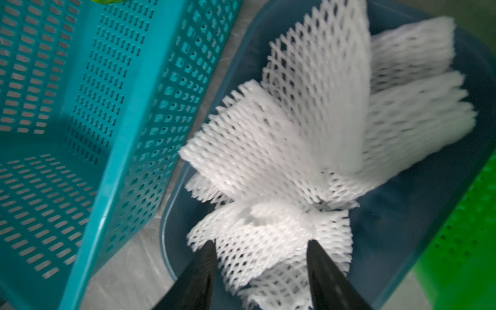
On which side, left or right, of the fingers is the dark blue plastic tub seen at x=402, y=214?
right

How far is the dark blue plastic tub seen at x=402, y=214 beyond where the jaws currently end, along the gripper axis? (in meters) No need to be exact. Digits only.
0.03

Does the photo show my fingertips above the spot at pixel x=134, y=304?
yes

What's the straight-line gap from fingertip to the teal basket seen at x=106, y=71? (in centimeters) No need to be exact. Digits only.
29

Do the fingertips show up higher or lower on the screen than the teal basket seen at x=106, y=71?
lower

